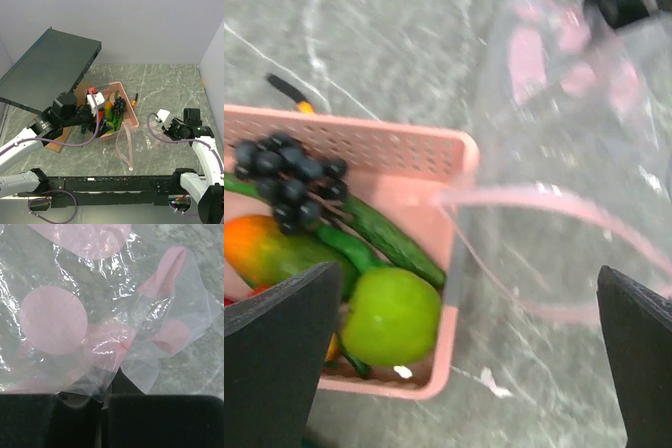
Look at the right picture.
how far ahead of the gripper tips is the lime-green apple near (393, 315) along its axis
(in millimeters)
~69 mm
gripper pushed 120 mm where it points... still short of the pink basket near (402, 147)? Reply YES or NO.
YES
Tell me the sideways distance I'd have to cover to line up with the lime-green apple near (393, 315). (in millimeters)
left by 62 mm
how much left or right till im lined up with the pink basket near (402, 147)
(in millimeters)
left by 71 mm
